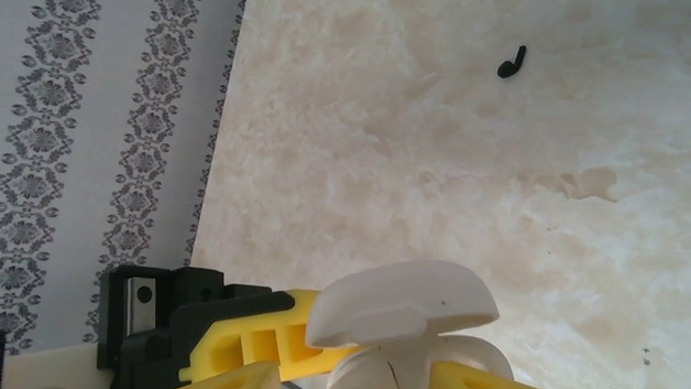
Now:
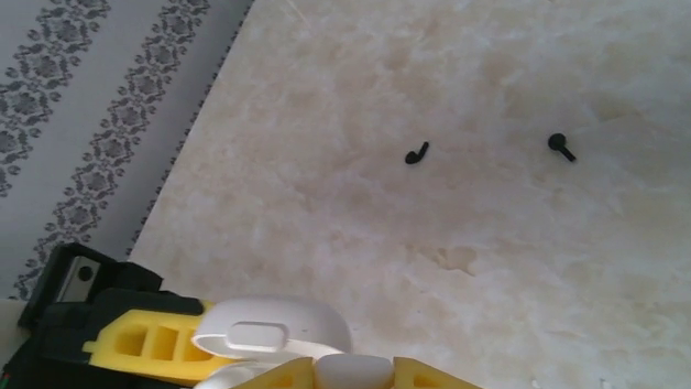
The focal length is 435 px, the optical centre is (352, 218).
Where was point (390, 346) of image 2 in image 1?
[519, 297]
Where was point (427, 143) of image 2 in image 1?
[524, 47]
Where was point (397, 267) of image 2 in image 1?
[512, 204]
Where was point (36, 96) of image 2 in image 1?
[61, 82]
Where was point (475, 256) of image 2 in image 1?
[615, 177]
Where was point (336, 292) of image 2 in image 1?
[440, 243]
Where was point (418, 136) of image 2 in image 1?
[510, 40]
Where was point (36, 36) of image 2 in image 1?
[42, 13]
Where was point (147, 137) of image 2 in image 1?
[184, 103]
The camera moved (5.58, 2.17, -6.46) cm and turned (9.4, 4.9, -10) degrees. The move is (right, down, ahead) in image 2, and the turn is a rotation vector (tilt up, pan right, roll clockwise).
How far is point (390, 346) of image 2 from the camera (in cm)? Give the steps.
Match in image 1: (519, 297)
Lens distortion: small
Without the rotation = (519, 297) rotated by (-9.4, -4.9, 10) degrees = (462, 396)
Shift in x = 462 - 390 = 72 px
Pixels from centre = 462 - 352 = 110 px
Depth = (focal length × move right - pixels from centre × move ahead) / shift = (435 × 5.58 - 110 × (-6.46)) / 72 = (2427.3 - (-710.6)) / 72 = 3137.9 / 72 = 43.6 cm
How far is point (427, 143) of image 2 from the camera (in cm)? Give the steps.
Match in image 1: (524, 47)
Lens distortion: small
Without the rotation = (524, 47) rotated by (-9.4, -4.9, 10) degrees = (495, 155)
Shift in x = 495 - 427 = 68 px
Pixels from centre = 495 - 352 = 143 px
Depth = (focal length × move right - pixels from centre × move ahead) / shift = (435 × 5.58 - 143 × (-6.46)) / 68 = (2427.3 - (-923.78)) / 68 = 3351.08 / 68 = 49.3 cm
